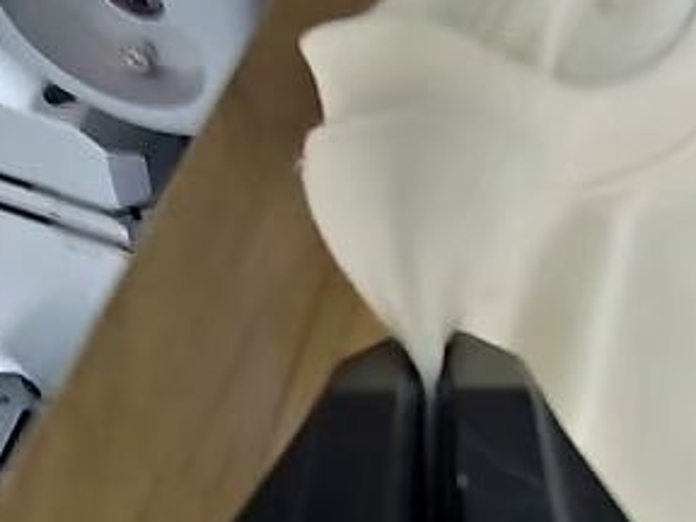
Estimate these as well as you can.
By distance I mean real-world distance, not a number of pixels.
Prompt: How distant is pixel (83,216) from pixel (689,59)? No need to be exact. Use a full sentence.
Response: distance from pixel (689,59) to pixel (83,216) is roughly 21 cm

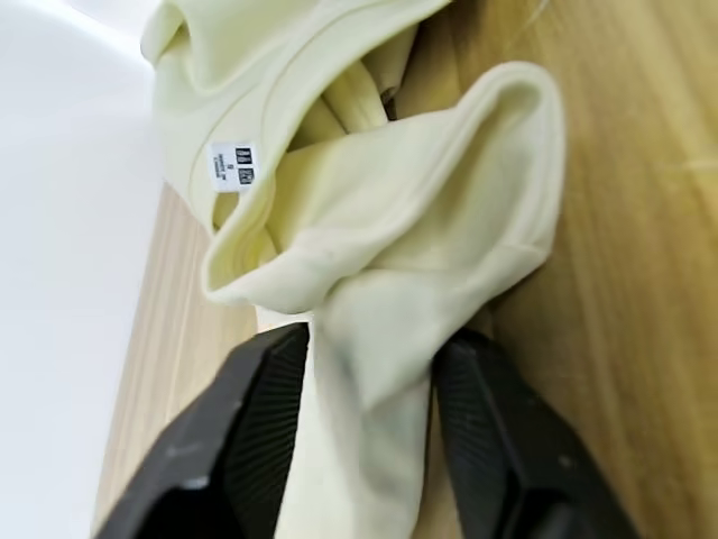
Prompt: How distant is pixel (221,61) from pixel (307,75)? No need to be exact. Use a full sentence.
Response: distance from pixel (307,75) to pixel (221,61) is roughly 5 cm

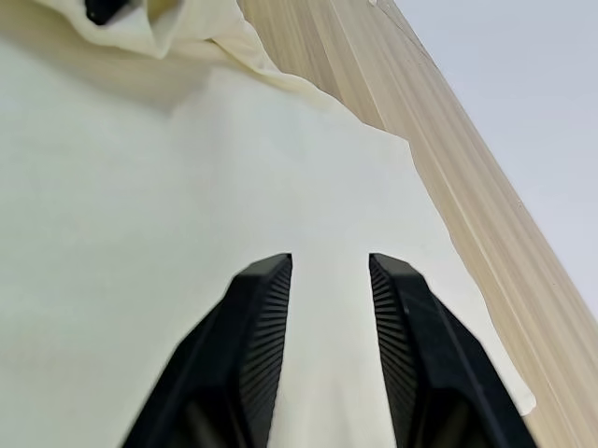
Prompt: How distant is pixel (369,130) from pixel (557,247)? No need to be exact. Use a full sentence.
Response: distance from pixel (557,247) to pixel (369,130) is roughly 50 cm

